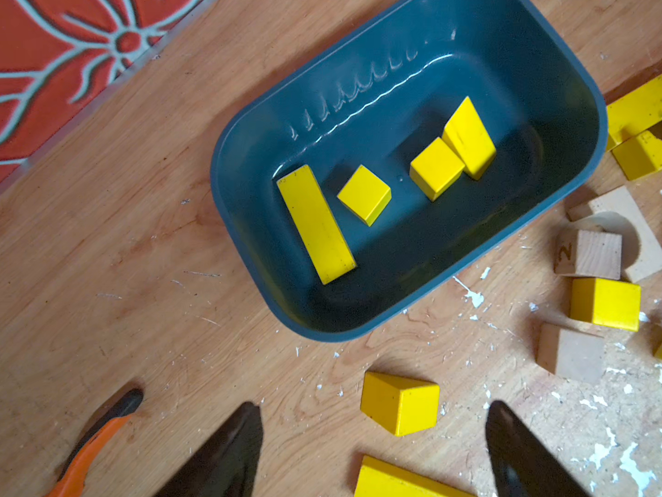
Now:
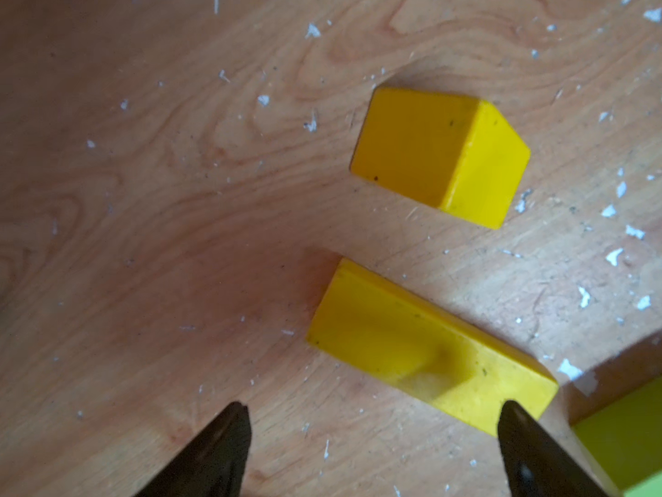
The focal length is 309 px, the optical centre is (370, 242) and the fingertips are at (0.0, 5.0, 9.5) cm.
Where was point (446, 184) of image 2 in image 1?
[395, 424]
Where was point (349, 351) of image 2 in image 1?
out of view
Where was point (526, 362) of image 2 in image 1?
out of view
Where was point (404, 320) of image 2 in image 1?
[396, 487]
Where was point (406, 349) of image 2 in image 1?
out of view
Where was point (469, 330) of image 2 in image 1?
[432, 486]
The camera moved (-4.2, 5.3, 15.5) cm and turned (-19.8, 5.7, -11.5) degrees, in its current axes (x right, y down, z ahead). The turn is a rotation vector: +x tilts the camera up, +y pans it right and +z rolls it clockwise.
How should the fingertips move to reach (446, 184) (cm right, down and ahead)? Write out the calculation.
Same point in image 1: (395, 424)
Lens distortion: small, but non-square pixels can throw off triangulation
Depth ≈ 8.5 cm
Right of the camera = (x − centre x) × depth ÷ focal length = (446 − 370) × 8.5 ÷ 309 = 2.1 cm
Down from the camera = (y − centre y) × depth ÷ focal length = (184 − 242) × 8.5 ÷ 309 = -1.6 cm
From the fingertips = (right, down, depth) − fingertips = (2.1, -1.6, 8.5) − (0.0, 5.0, 9.5) = (2.1, -6.6, -1.0) cm
Between the fingers? no
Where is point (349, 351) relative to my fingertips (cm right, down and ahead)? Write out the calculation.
Same point in image 1: out of view, so can't triangulate
Depth ≈ 10.9 cm
Right of the camera ≈ -0.7 cm
Down from the camera ≈ 3.6 cm
From the fingertips = (right, down, depth) − fingertips = (-0.7, 3.6, 10.9) − (0.0, 5.0, 9.5) = (-0.7, -1.4, 1.4) cm
Between the fingers? no
